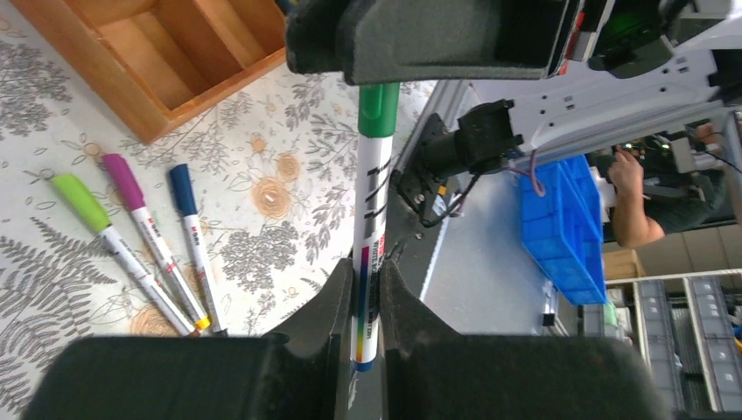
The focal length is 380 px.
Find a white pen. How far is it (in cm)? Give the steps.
Pixel: (116, 166)
Edge pixels: (110, 154), (202, 329)
Size in the image = √((202 − 110)² + (329 − 154)²) = 198 px
Actual size ≈ 14.1 cm
Distance = focal length × actual size ÷ size in the image = 380 × 14.1 ÷ 198 = 27.1 cm
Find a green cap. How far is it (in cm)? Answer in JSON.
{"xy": [78, 196], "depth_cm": 24.1}
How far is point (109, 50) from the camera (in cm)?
24.0
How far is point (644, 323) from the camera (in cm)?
344.5
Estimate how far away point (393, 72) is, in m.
0.085
